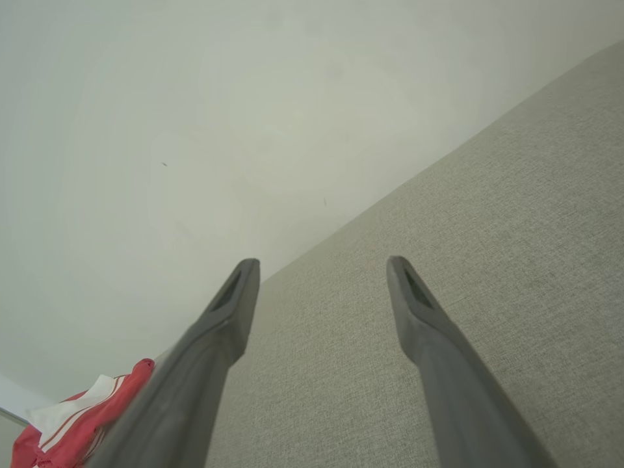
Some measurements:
Assess if the surface at (334, 434) is at a larger distance from the camera than the surface at (244, 95). Reply YES or NO.
Answer:
NO
Camera distance of the surface at (589, 152)? Use centimeters. Digits only.
Answer:
23.6
In this picture, how far from the camera is the surface at (325, 400)? Use centimeters. Digits only.
Answer:
23.7
Next, the distance between the surface at (474, 375) and the surface at (253, 188). Use centimeters. Digits only.
Answer:
59.3
depth of the surface at (474, 375)
Use centimeters. Digits only.
Answer:
6.2
Camera distance of the surface at (195, 400)? Use centimeters. Digits only.
Answer:
6.6
The surface at (325, 400) from the surface at (244, 95), distance? Use centimeters. Digits only.
Answer:
49.6
Give the depth of the surface at (253, 188) relative to the camera. Use centimeters. Digits only.
Answer:
62.5
